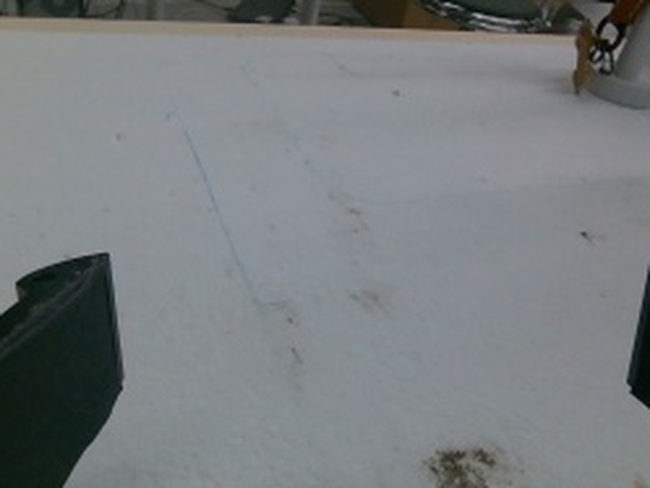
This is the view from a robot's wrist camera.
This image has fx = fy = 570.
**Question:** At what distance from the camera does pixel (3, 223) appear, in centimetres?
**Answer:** Roughly 21.6 cm.

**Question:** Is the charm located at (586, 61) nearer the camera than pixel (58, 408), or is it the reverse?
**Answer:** Pixel (58, 408).

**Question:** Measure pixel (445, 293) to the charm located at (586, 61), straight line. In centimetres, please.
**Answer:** Roughly 28.3 cm.

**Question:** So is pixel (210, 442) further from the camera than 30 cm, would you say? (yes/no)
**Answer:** No.

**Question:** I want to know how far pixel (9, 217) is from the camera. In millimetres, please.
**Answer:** Roughly 219 mm.

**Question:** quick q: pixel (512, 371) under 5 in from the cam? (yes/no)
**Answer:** No.

